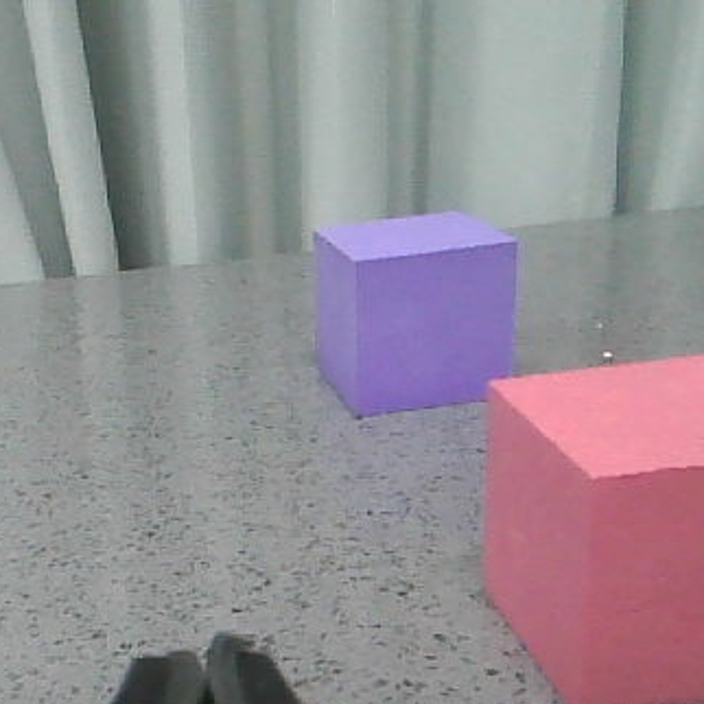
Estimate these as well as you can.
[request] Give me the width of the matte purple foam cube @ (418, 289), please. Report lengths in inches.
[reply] 3.0 in
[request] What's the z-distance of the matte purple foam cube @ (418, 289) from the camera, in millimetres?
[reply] 383 mm
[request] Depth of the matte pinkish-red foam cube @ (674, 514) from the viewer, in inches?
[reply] 8.5 in
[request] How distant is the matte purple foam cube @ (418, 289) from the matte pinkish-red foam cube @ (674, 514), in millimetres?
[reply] 184 mm
